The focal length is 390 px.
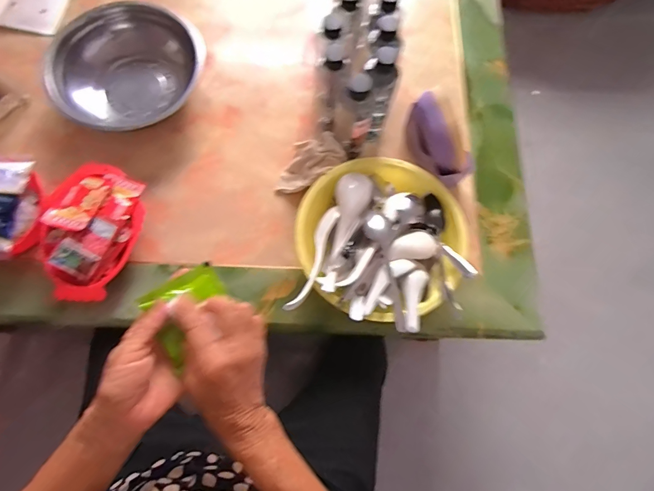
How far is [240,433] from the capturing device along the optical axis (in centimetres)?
34.0

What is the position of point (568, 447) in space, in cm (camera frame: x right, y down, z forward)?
(79.7, 67.0, 134.0)

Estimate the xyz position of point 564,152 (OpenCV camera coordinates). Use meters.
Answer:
(0.877, -0.345, 1.499)

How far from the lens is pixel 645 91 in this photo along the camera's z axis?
4.610 ft

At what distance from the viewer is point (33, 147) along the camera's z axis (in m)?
0.696

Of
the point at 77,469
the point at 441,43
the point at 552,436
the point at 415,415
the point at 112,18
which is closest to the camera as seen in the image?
the point at 77,469

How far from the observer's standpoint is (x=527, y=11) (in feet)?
4.681

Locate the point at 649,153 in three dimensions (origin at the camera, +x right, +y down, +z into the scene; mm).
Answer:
(1125, -324, 1432)

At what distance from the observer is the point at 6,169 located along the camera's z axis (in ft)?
1.907

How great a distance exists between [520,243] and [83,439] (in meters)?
0.647

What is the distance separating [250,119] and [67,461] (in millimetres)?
574

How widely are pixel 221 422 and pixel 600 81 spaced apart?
5.532 ft

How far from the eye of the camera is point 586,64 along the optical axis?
1425 millimetres

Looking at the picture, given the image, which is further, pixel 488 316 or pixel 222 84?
pixel 222 84

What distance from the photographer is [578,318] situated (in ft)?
4.654

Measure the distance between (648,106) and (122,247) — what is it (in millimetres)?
1719

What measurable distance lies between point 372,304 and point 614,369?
3.940 feet

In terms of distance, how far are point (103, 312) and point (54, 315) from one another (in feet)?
0.232

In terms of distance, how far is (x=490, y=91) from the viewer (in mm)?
766

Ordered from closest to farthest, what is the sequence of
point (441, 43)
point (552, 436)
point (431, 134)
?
point (431, 134) < point (441, 43) < point (552, 436)

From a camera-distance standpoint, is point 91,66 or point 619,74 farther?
point 619,74

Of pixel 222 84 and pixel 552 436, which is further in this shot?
pixel 552 436

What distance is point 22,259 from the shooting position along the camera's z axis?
602 mm
